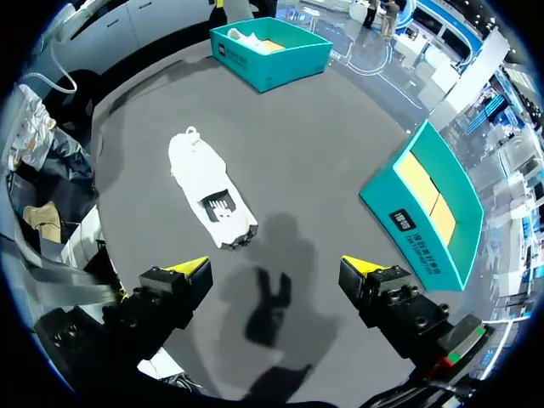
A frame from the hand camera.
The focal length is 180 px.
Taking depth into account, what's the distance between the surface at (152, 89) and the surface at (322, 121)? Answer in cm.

65.3 cm

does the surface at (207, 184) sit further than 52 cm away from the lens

no

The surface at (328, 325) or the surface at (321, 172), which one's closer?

the surface at (328, 325)

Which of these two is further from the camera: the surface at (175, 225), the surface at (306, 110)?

the surface at (306, 110)

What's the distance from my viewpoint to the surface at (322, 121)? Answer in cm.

47.0 cm

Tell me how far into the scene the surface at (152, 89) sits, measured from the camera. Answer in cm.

49.4 cm

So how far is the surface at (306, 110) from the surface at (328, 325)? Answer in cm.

55.9 cm

